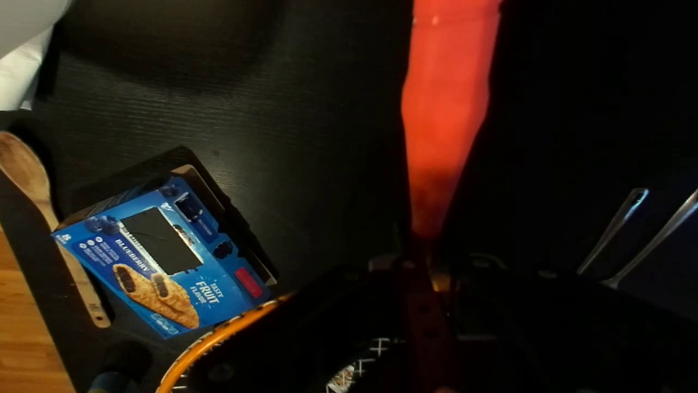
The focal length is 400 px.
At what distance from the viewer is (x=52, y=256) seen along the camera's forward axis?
0.51 m

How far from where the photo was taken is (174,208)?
42.2cm

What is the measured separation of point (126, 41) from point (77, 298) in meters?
0.38

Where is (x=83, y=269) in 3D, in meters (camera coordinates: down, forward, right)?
(0.090, 0.510, -0.341)

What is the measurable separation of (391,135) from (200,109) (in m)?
0.20

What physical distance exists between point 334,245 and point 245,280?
0.12 metres

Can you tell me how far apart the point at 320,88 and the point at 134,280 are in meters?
0.32

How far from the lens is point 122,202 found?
42.1 cm

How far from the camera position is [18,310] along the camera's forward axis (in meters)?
1.67

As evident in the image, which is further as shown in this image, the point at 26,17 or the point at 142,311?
the point at 142,311

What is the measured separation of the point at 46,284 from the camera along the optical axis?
0.54m

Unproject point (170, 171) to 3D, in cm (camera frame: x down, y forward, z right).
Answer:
(-3.1, 44.4, -20.1)

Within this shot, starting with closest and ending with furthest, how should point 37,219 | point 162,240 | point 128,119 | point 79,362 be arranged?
1. point 128,119
2. point 162,240
3. point 37,219
4. point 79,362

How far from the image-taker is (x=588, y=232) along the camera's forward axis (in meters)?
0.50

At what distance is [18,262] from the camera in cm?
51.3

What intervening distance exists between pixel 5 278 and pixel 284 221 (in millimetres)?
1684

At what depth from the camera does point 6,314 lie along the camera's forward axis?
168.0 centimetres

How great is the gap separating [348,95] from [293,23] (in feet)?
0.27

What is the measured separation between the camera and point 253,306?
0.51m

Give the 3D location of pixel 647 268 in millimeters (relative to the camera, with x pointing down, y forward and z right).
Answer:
(91, 532, 393)

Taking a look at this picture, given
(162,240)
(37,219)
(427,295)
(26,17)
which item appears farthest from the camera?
(37,219)

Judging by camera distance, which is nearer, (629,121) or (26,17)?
(26,17)
